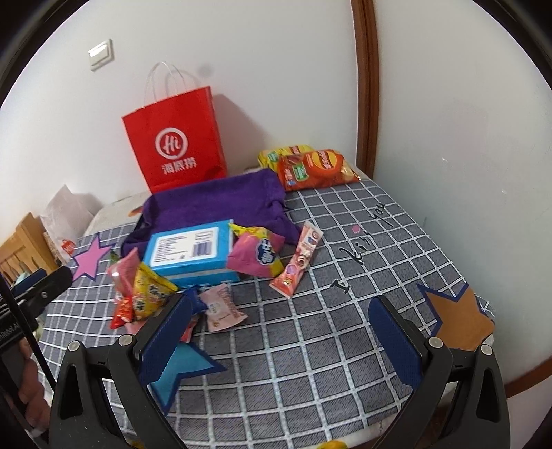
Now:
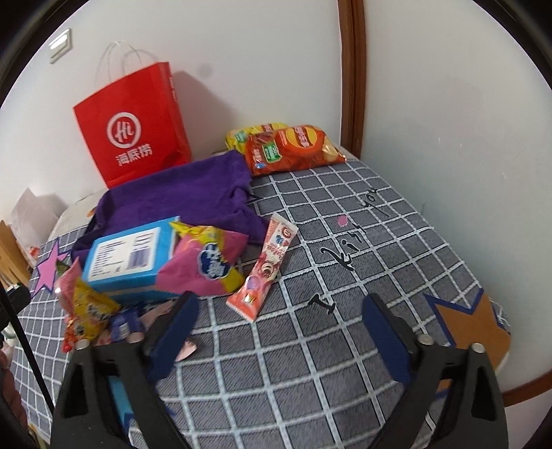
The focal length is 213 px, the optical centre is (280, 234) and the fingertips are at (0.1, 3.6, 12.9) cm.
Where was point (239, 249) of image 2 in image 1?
[279, 246]
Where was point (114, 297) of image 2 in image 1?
[172, 280]
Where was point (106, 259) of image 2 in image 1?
[169, 249]
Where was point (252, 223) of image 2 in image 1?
[288, 228]
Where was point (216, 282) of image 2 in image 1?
[266, 267]
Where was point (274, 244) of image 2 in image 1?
[306, 242]
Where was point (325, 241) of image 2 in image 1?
[343, 243]
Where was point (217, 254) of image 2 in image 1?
[269, 246]
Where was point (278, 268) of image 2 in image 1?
[308, 260]
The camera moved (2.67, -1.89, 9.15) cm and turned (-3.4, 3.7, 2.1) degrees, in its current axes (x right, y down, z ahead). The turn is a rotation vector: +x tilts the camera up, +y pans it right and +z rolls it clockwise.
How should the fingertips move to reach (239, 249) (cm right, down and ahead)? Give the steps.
Match in image 1: (279, 246)
Lens distortion: small
Corrected for the turn = (279, 246) rotated by (3.4, -3.7, -2.1) degrees = (265, 234)
Shift in x = 265 - 239 = 26 px
Pixels from centre = 265 - 280 = -15 px
Depth = (focal length * move right - pixels from centre * move ahead) / shift = (213 * 2.67 - (-15) * 9.15) / 26 = (568.71 - (-137.25)) / 26 = 705.96 / 26 = 27.2 cm
Right of the camera = (x - centre x) * depth / focal length = (239 - 280) * 27.2 / 213 = -5.2 cm
Down from the camera = (y - centre y) * depth / focal length = (249 - 234) * 27.2 / 213 = 1.9 cm
From the fingertips = (right, down, depth) - fingertips = (-5.2, 1.9, 27.2) - (0.1, 3.6, 12.9) = (-5.3, -1.7, 14.3) cm
Would the fingertips close on that exact spot? no
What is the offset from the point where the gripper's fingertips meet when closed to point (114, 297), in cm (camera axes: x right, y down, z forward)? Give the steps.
Match in image 1: (172, 280)
Lens distortion: too large to triangulate
Estimated depth: about 19.9 cm
Right of the camera: about -21.0 cm
Down from the camera: about 7.9 cm
From the fingertips = (right, down, depth) - fingertips = (-21.0, 7.9, 19.9) - (0.1, 3.6, 12.9) = (-21.1, 4.3, 7.0) cm
Would the fingertips close on that exact spot? no
